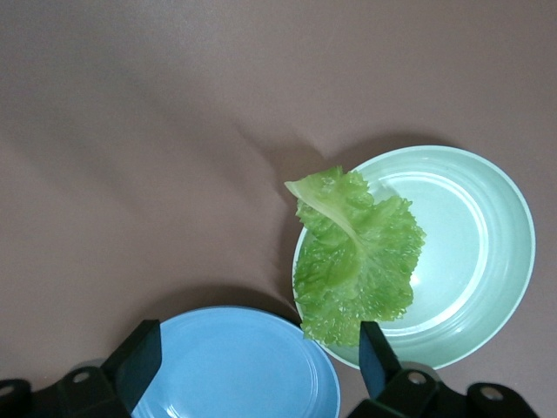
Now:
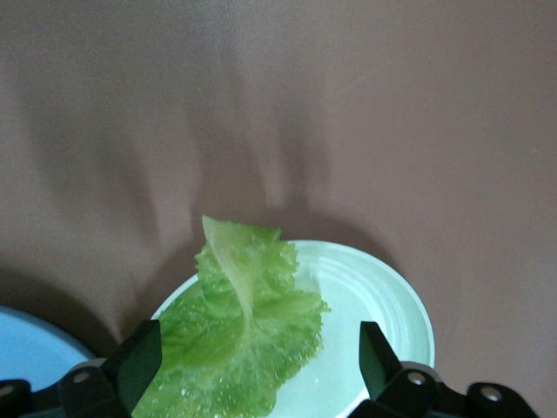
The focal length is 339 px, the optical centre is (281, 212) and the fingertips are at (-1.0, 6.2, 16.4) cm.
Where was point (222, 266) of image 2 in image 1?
[315, 208]
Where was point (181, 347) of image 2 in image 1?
[321, 279]
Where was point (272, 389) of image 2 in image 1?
[404, 281]
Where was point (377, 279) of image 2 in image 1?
[437, 161]
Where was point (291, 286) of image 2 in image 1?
[371, 200]
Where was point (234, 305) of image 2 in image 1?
[340, 233]
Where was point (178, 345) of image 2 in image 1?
[319, 279]
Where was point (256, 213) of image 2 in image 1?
[318, 164]
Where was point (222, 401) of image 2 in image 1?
[373, 308]
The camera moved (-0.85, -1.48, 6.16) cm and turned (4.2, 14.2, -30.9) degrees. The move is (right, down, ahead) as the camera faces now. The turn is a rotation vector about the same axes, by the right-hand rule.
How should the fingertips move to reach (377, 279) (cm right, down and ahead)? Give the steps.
In image 1: (437, 161)
Lens distortion: small
With the camera's turn undone = (437, 161) rotated by (-4.2, -14.2, 30.9) degrees = (345, 247)
Disparity in x = 345 − 377 = -32 px
Pixels from centre = 345 − 281 = 64 px
Depth = (focal length × move right − pixels from centre × move ahead) / disparity = (339 × (-0.85) − 64 × 6.16) / (-32) = (-288.15 − 394.24) / (-32) = -682.39 / (-32) = 21.3 cm
Right of the camera = (x − centre x) × depth / focal length = (377 − 281) × 21.3 / 339 = 6.0 cm
Down from the camera = (y − centre y) × depth / focal length = (279 − 212) × 21.3 / 339 = 4.2 cm
From the fingertips = (right, down, depth) − fingertips = (6.0, 4.2, 21.3) − (-1.0, 6.2, 16.4) = (7.0, -2.0, 4.9) cm
Would closing now pinch that exact spot? no
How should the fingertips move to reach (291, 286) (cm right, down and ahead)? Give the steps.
In image 1: (371, 200)
Lens distortion: small
With the camera's turn undone = (371, 200) rotated by (-4.2, -14.2, 30.9) degrees = (276, 249)
Disparity in y = 249 − 286 = -37 px
Pixels from centre = 249 − 212 = 37 px
Depth = (focal length × move down − pixels from centre × move ahead) / disparity = (339 × (-1.48) − 37 × 6.16) / (-37) = (-501.72 − 227.92) / (-37) = -729.64 / (-37) = 19.7 cm
Right of the camera = (x − centre x) × depth / focal length = (291 − 281) × 19.7 / 339 = 0.6 cm
Down from the camera = (y − centre y) × depth / focal length = (286 − 212) × 19.7 / 339 = 4.3 cm
From the fingertips = (right, down, depth) − fingertips = (0.6, 4.3, 19.7) − (-1.0, 6.2, 16.4) = (1.6, -1.9, 3.3) cm
Would closing now pinch that exact spot? no
